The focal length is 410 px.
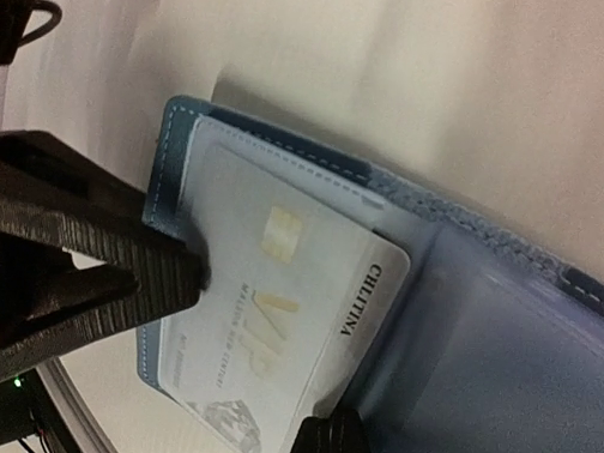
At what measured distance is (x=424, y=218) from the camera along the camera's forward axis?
0.075 metres

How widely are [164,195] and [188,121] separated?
2.2 centimetres

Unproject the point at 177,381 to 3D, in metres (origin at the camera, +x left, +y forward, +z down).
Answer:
(0.041, 0.125, 0.051)

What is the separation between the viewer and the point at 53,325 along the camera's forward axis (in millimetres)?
93

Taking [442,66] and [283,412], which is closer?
[442,66]

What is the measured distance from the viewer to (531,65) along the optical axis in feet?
0.205

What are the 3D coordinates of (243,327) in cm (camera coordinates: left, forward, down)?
(1.5, 10.1, 2.5)

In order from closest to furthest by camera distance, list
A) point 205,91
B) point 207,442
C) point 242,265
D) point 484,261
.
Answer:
point 484,261 < point 242,265 < point 205,91 < point 207,442

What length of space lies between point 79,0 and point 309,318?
8.57 inches

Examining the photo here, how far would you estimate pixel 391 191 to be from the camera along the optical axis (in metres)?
0.080

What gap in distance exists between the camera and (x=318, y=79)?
0.093 metres

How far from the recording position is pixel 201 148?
0.103 meters

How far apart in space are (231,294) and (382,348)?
40 millimetres

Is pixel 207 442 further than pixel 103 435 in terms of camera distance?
No

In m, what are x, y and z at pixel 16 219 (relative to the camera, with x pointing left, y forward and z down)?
(0.068, 0.082, -0.001)

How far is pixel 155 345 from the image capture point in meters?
0.130

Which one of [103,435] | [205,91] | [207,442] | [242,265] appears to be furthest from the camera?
[103,435]

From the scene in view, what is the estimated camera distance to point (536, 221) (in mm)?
66

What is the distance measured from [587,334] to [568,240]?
0.018m

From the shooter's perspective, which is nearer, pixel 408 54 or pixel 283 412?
pixel 408 54

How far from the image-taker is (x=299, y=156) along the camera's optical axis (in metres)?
0.089

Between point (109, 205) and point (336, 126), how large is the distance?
71 millimetres
